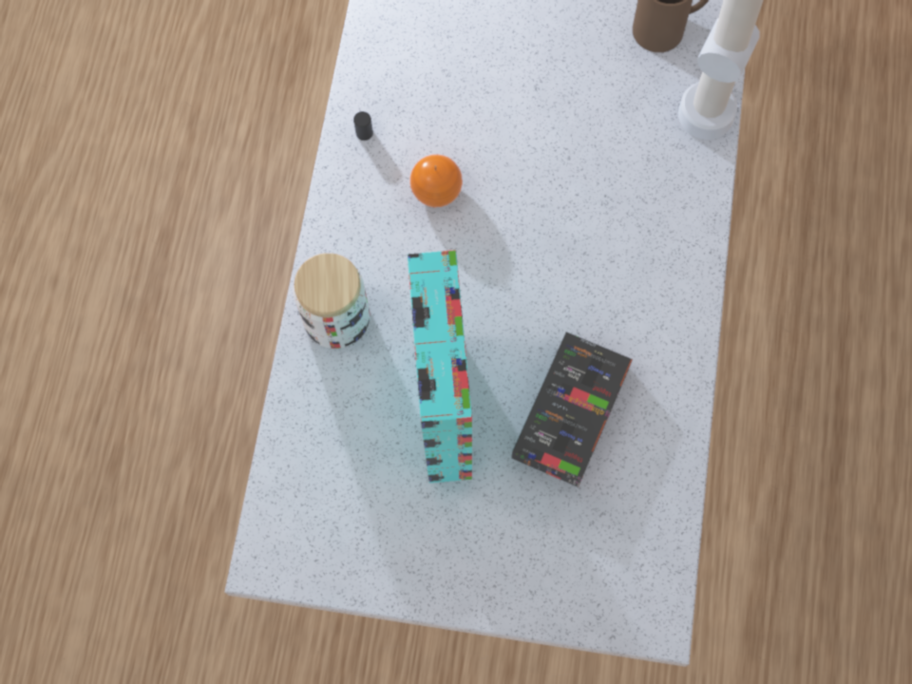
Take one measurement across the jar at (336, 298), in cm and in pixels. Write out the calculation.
Actual size ≈ 8.2 cm
Edges: (299, 311), (364, 289)
Size in the image = sqrt((364 - 299)^2 + (311 - 289)^2) = 69 px
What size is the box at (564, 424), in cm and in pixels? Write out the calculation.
Actual size ≈ 17.5 cm
Edges: (544, 471), (598, 345)
Size in the image = sqrt((598 - 544)^2 + (471 - 345)^2) = 137 px
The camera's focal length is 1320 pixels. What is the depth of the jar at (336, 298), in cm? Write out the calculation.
Depth = focal length * actual size / size in the image = 1320 * 8.2 / 69 = 156.9 cm
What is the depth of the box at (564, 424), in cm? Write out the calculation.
Depth = focal length * actual size / size in the image = 1320 * 17.5 / 137 = 168.6 cm
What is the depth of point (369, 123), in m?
1.742
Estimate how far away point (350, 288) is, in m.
1.575
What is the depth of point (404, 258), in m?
1.720
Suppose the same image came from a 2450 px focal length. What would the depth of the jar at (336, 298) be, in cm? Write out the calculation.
Depth = focal length * actual size / size in the image = 2450 * 8.2 / 69 = 291.2 cm
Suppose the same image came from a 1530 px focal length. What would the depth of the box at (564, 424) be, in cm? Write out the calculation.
Depth = focal length * actual size / size in the image = 1530 * 17.5 / 137 = 195.4 cm
